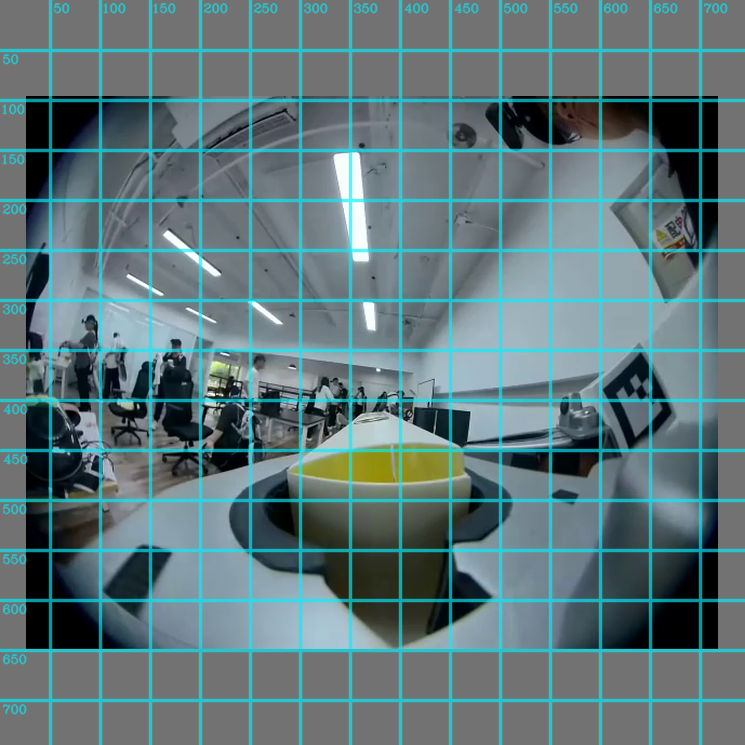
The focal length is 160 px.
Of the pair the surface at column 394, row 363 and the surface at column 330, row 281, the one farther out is the surface at column 394, row 363.
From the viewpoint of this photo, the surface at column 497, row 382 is 130 cm away.
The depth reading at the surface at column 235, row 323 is 481 cm.
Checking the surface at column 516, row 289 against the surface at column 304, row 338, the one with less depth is the surface at column 516, row 289.
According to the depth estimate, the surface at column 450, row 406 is 255 cm from the camera.
